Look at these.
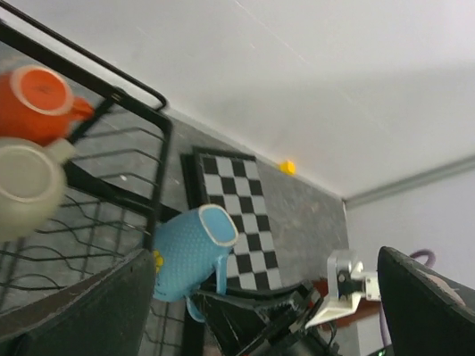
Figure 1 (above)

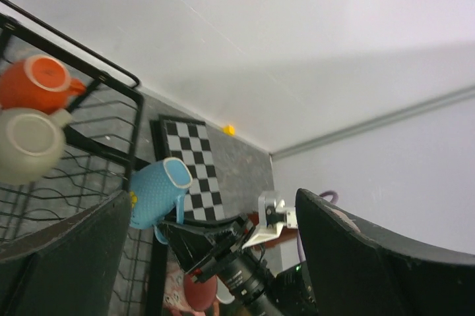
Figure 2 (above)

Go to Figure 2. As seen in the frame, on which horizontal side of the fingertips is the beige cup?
Left
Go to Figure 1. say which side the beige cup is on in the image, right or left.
Left
